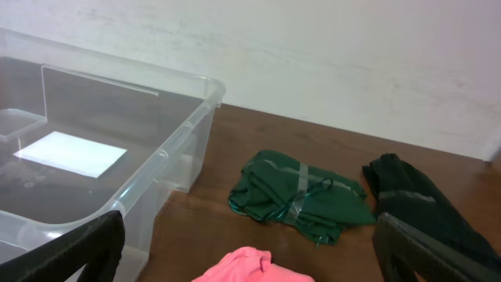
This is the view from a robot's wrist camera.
The pink cloth at (246, 265) lies ahead of the gripper tips, along the gripper axis, by 91 millimetres.
Depth-wise, along the approach, the green garment at (263, 194) lies in front of the fingers by 187 millimetres.
Aiming the tool tip at the pink cloth at (246, 265) without moving forward requires 2 millimetres to the left and 130 millimetres down.
The black cloth at (409, 197) sits 364 millimetres from the gripper's fingertips.
Relative to my fingers, the green garment at (263, 194) is on my right.
